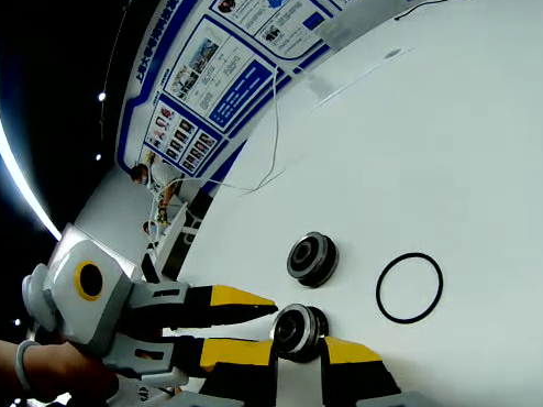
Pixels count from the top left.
**For this image, determine the depth of the spot at pixel x=131, y=212.**
about 393.7 centimeters

**What is the true 3D distance from the spot at pixel x=336, y=149 to the spot at pixel x=188, y=103?**
about 283.3 centimeters

**From where the camera sits, does the spot at pixel x=114, y=188 lie nearer than the spot at pixel x=466, y=179? Write 1 for yes and 0 for no.**
0

**If I drew a straight line from the spot at pixel x=131, y=212 to the spot at pixel x=466, y=179, how long would it be?**
about 478.1 centimeters

**What distance is the spot at pixel x=285, y=239 from the camera at?**
about 25.7 centimeters

**The spot at pixel x=188, y=103: less than 200 centimeters from camera? Write 1 for yes and 0 for no.**
0

